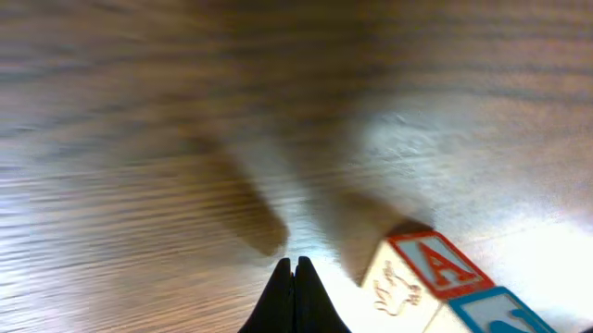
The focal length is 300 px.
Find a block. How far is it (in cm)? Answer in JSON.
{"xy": [421, 272], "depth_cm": 10.0}
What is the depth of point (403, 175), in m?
0.102
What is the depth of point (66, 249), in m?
0.073
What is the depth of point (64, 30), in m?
0.052
